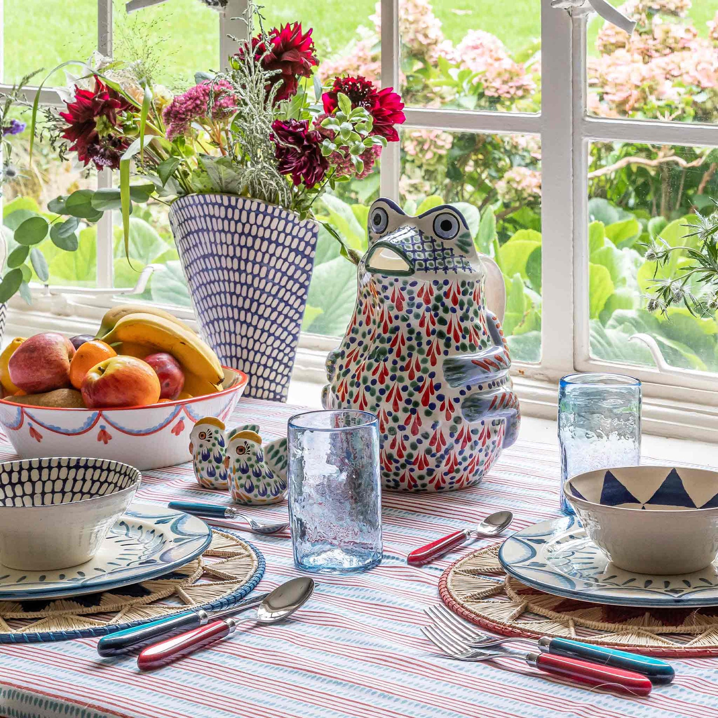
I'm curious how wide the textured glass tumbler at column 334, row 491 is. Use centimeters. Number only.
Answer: 7.8
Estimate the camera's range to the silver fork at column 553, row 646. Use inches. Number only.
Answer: 46.2
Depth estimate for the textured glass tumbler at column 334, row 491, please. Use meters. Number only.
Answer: 1.351
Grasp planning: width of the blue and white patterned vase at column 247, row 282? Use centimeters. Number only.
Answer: 16.1
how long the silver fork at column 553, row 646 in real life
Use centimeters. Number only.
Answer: 18.8
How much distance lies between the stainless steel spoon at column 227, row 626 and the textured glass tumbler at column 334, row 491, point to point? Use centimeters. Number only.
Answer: 17.4
